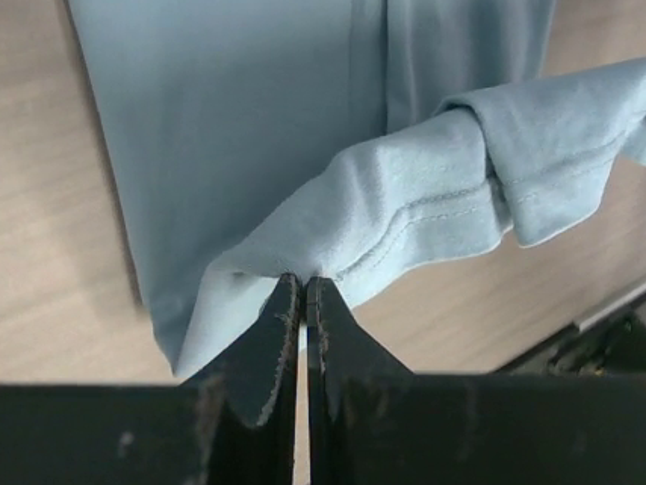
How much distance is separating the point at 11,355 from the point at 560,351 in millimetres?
461

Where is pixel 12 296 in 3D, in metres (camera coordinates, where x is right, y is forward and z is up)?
(-0.118, 0.226, -0.021)

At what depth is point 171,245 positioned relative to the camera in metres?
0.25

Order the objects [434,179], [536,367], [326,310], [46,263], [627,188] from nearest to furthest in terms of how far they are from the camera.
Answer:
[326,310] < [434,179] < [46,263] < [627,188] < [536,367]

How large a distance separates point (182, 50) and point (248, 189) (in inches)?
2.72

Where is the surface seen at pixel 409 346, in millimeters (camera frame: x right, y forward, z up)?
(58, 405, -70)

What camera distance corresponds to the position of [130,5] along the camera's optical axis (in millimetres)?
197

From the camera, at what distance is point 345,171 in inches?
7.57

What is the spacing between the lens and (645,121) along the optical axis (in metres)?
0.25

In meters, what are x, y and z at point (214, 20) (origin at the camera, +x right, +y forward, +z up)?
(-0.041, 0.216, 0.083)

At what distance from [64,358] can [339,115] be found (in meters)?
0.16

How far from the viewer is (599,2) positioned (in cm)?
34.2

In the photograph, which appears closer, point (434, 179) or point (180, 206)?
point (434, 179)

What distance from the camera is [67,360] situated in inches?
10.00

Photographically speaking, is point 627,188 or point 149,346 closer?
point 149,346

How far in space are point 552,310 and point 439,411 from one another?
1.691 ft

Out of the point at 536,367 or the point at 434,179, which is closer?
the point at 434,179

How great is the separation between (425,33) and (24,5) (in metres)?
0.17

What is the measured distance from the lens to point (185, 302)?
0.867 feet

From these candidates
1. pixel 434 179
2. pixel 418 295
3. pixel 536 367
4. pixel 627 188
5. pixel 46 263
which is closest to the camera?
pixel 434 179

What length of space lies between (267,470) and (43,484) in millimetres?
22

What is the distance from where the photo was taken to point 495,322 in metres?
0.46

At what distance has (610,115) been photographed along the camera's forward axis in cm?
22.2
